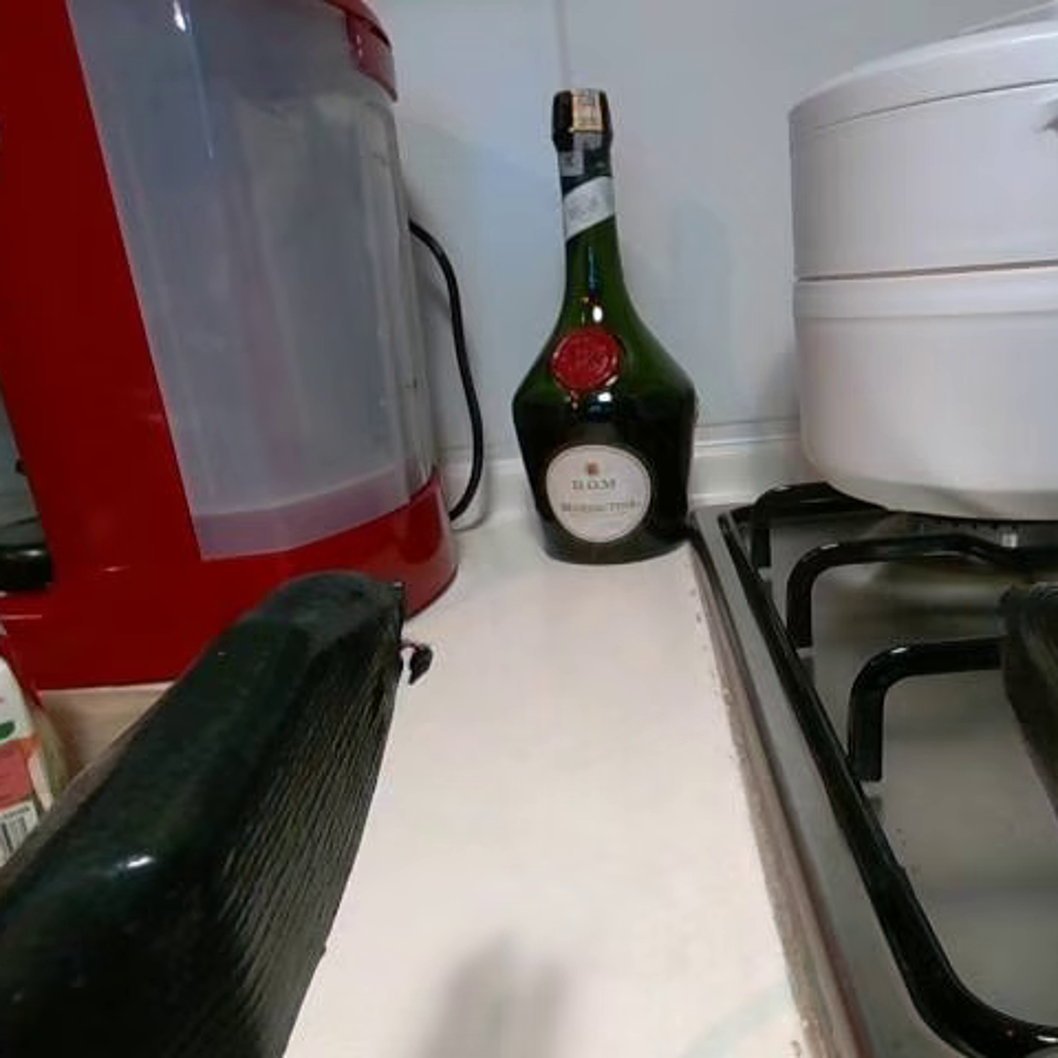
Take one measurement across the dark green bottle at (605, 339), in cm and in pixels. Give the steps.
Actual span ≈ 24.1 cm
Edges: (605, 95), (605, 560)
Span in the image = 560 - 95 = 465 px
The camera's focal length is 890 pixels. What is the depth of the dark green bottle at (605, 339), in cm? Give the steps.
Distance from the camera = focal length * actual span / span in the image = 890 * 24.1 / 465 = 46.1 cm
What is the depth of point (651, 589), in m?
0.45
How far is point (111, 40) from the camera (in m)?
0.32
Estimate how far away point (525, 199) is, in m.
0.54
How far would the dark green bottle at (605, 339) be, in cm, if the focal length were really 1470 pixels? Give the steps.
Distance from the camera = focal length * actual span / span in the image = 1470 * 24.1 / 465 = 76.2 cm
